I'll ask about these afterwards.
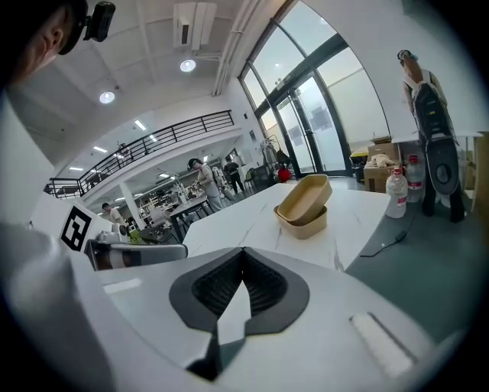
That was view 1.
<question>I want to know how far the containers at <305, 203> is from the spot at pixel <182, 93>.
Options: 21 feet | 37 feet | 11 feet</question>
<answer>21 feet</answer>
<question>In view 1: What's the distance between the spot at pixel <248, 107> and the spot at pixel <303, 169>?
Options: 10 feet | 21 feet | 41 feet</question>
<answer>10 feet</answer>
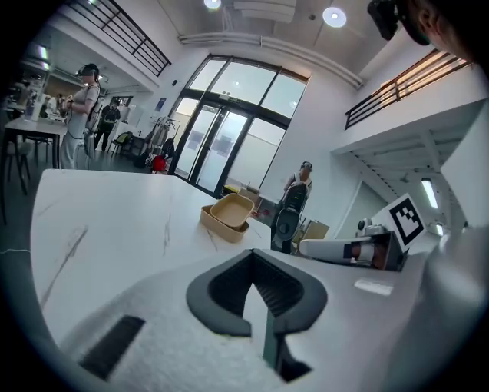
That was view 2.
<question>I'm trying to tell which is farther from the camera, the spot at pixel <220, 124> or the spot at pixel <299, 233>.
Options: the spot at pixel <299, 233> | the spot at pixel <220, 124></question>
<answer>the spot at pixel <220, 124></answer>
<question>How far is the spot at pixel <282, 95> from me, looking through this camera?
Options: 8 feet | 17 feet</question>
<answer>8 feet</answer>
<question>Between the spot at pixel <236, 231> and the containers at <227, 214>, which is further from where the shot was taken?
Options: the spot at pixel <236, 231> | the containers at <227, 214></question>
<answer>the containers at <227, 214></answer>
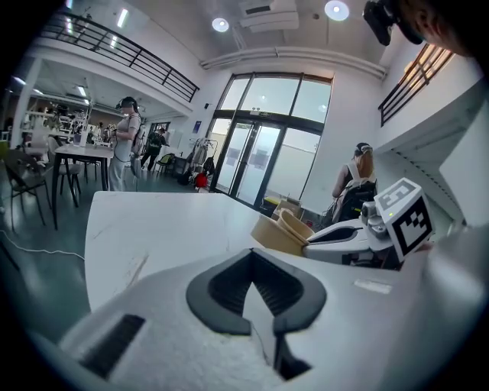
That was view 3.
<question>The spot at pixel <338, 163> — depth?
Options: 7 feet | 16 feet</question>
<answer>7 feet</answer>
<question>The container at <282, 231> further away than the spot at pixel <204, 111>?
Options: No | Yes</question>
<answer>No</answer>
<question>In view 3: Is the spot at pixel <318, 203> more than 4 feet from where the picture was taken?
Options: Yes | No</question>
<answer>Yes</answer>
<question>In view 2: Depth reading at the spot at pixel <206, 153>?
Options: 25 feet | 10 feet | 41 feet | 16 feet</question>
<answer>10 feet</answer>
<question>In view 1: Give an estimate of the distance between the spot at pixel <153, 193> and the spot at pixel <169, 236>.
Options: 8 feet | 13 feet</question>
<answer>13 feet</answer>
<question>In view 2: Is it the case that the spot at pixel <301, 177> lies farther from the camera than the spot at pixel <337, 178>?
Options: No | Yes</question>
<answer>No</answer>
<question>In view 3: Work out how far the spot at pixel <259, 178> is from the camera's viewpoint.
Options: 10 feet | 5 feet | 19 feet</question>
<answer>10 feet</answer>
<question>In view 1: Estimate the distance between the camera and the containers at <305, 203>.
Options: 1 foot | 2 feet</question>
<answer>1 foot</answer>
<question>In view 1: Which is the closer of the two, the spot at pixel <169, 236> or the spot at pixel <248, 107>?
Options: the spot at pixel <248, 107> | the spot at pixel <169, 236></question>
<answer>the spot at pixel <169, 236></answer>
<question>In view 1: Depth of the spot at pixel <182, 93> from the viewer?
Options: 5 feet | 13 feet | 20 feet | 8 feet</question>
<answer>13 feet</answer>
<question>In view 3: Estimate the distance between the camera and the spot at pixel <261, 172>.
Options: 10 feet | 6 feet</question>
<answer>10 feet</answer>
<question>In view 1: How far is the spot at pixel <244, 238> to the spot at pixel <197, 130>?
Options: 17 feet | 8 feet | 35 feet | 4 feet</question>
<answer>17 feet</answer>
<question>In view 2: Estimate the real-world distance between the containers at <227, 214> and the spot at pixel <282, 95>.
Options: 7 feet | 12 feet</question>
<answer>12 feet</answer>
